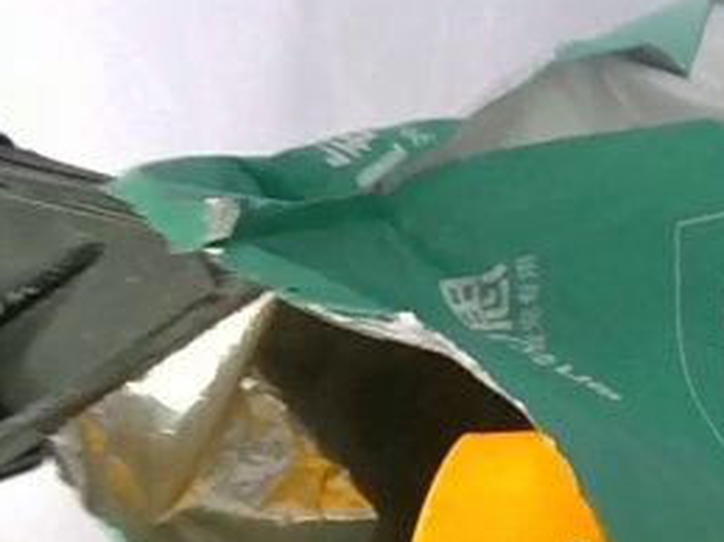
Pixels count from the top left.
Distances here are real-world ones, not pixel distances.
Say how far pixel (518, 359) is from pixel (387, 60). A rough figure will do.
18 inches
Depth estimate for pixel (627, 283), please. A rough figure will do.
8 inches
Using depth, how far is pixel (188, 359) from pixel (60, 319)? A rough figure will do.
1 inch
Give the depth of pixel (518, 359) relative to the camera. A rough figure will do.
8 inches
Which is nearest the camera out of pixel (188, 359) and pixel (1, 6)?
Pixel (188, 359)
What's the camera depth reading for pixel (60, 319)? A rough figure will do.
10 inches
